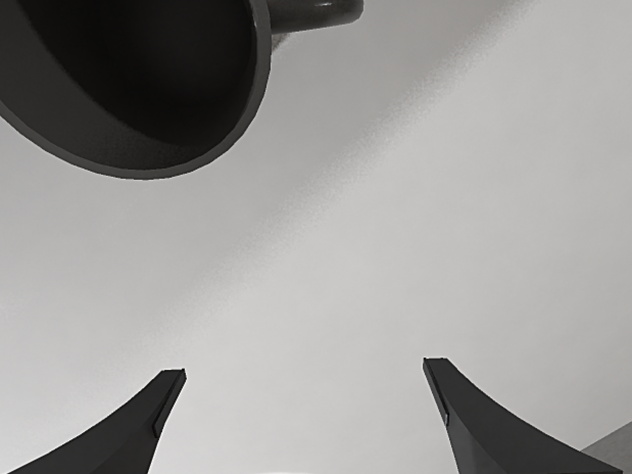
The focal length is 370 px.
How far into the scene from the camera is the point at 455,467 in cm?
43.8

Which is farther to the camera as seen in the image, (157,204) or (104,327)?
(104,327)

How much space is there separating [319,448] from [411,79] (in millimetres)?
348

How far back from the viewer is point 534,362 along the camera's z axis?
1.188ft

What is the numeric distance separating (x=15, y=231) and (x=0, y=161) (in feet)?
0.135

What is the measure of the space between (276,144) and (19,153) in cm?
13.3

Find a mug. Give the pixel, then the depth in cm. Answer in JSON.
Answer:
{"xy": [143, 70], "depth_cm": 18.0}

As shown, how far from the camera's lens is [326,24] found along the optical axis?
0.110 m

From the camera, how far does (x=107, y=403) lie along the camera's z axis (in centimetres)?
28.8

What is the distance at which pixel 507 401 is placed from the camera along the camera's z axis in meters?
0.389

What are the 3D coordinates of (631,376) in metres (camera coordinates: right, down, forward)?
(0.355, 0.157, 0.408)

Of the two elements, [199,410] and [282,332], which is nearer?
[282,332]

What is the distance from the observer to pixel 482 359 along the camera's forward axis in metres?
0.345

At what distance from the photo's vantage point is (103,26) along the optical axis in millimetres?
168

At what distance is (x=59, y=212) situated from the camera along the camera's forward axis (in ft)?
0.690

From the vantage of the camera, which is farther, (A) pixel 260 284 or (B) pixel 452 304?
(B) pixel 452 304

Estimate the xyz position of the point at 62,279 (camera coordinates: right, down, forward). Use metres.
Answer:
(-0.159, 0.027, 0.231)

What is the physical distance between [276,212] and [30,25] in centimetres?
14.5
